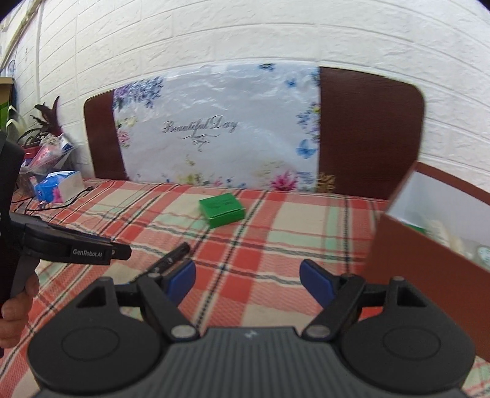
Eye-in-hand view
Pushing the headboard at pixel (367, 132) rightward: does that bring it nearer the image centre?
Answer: No
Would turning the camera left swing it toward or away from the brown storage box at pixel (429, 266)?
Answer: Away from
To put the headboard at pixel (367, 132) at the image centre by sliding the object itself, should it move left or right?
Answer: Left
